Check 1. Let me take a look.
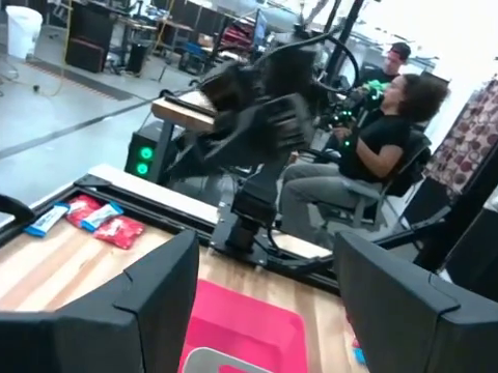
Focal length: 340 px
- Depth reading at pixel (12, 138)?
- 2.58 metres.
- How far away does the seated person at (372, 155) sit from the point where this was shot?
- 1.92 metres.
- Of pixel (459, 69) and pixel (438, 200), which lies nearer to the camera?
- Pixel (438, 200).
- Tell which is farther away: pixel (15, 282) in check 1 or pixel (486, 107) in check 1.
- Pixel (486, 107) in check 1.
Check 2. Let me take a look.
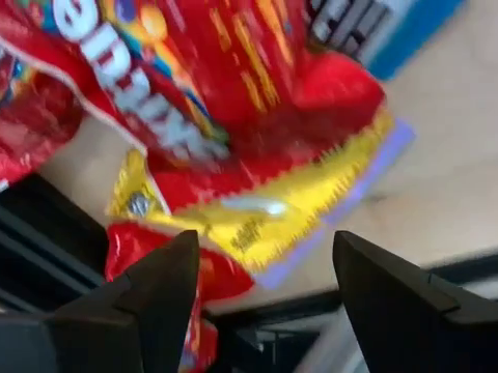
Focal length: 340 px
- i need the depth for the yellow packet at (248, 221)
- 0.12 metres.
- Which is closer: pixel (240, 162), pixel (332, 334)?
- Pixel (240, 162).
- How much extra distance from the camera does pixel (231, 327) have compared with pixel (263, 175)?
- 0.09 metres.
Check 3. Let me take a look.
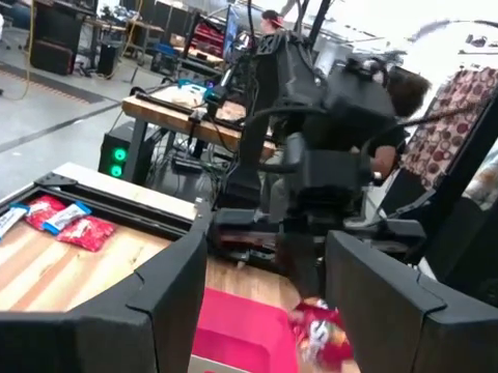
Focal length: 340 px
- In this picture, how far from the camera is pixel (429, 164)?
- 3.43 metres.
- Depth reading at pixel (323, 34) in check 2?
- 0.08 metres.
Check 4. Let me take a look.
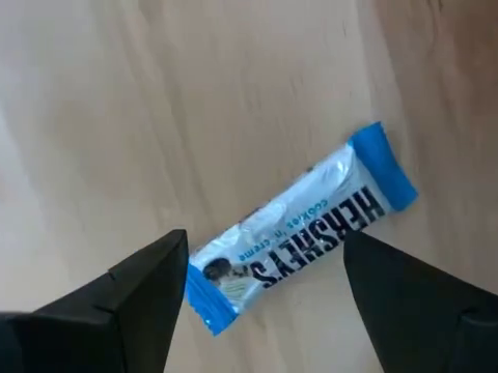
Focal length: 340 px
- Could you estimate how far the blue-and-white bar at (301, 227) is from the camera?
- 0.12 metres.
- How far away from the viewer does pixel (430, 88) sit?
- 0.11 metres.
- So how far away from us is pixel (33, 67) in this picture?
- 0.12 metres.
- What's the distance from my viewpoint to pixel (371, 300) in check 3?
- 0.08 metres.
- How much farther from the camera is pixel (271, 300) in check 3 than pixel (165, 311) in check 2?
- 0.53 metres.
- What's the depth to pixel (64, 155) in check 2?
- 0.11 metres.
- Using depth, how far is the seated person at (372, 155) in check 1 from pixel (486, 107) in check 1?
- 2.20 metres.
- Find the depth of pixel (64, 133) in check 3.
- 3.13 metres.
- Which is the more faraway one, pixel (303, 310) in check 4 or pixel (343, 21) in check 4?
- Pixel (303, 310) in check 4.
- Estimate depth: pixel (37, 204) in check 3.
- 0.60 metres.
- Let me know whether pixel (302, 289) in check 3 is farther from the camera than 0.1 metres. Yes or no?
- Yes.
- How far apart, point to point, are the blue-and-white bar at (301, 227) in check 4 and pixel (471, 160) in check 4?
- 0.06 metres.
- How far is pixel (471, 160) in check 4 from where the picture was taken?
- 0.12 metres.
